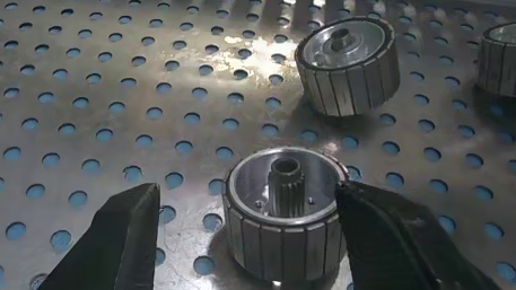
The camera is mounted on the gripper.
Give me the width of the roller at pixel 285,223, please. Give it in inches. approx. 1.2 inches
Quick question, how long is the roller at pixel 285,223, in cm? approx. 4.3 centimeters
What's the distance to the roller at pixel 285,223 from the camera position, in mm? approx. 112 millimeters
